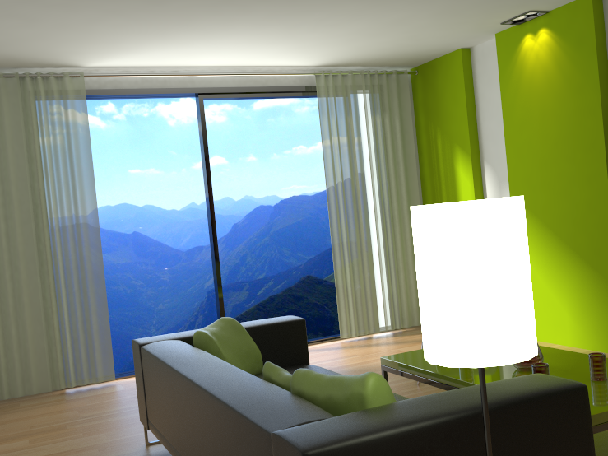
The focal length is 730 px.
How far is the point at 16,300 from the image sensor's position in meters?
5.89

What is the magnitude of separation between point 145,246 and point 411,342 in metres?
7.04

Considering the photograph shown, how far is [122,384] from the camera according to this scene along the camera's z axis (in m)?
6.05

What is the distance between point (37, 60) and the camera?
18.7 ft

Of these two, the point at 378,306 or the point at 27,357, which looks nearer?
the point at 27,357

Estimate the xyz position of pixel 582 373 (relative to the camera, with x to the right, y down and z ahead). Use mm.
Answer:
(1363, 710, 3526)

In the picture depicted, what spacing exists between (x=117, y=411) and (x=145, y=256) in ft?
24.9

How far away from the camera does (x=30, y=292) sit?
233 inches

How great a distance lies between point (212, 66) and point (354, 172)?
5.53 feet

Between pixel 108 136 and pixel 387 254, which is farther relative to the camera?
pixel 108 136

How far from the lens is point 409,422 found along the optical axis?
207 centimetres

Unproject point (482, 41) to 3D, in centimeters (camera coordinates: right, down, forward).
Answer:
(160, -167, 648)

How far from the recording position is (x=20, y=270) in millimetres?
5862

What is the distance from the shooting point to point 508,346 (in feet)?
5.63

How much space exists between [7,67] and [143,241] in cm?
690

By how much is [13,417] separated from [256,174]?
815 cm

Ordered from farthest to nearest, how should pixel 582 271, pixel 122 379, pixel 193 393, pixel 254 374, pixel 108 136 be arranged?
pixel 108 136
pixel 122 379
pixel 582 271
pixel 254 374
pixel 193 393

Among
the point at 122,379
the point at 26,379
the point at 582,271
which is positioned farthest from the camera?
the point at 122,379

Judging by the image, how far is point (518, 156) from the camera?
6.09 m

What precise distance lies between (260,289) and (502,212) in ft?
37.6

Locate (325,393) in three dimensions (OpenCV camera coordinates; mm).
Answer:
(73, 562, 2469)

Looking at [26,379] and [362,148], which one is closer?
[26,379]

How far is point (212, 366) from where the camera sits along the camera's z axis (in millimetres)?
3200
